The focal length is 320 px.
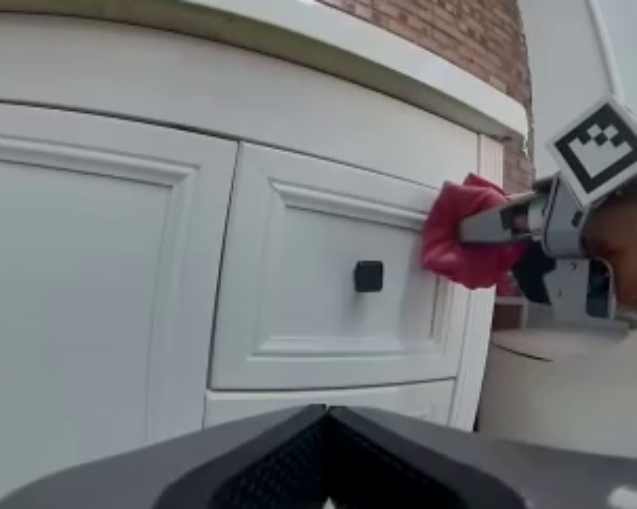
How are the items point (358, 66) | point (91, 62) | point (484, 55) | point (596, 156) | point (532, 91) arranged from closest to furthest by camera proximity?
point (596, 156) → point (91, 62) → point (358, 66) → point (484, 55) → point (532, 91)

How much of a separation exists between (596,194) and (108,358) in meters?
0.383

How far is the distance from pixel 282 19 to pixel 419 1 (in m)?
1.024

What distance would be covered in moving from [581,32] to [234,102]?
5.007ft

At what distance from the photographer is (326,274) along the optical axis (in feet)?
0.990

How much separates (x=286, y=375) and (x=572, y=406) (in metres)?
0.639

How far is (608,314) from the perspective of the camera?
0.574 ft

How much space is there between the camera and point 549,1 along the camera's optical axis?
101.2 cm

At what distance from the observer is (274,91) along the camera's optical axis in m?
0.279

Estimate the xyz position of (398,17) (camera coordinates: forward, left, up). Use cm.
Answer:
(87.2, -25.9, 76.8)

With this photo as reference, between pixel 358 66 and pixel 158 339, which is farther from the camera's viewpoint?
pixel 358 66

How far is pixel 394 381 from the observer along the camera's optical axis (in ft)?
1.076

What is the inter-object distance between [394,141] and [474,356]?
0.283 meters

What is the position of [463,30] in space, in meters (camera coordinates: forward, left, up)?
(0.981, -0.543, 0.838)

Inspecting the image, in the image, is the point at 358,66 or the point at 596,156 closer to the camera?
the point at 596,156

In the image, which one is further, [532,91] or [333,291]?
[532,91]

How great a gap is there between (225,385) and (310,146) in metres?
0.234

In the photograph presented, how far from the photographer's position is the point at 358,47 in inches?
10.56

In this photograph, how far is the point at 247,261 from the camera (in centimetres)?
27.1

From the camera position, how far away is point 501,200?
0.275m

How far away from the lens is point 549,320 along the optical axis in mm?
935

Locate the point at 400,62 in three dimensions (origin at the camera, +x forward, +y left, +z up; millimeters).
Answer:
(287, -83, 195)

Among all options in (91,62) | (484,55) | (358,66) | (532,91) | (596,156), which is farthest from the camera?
(532,91)
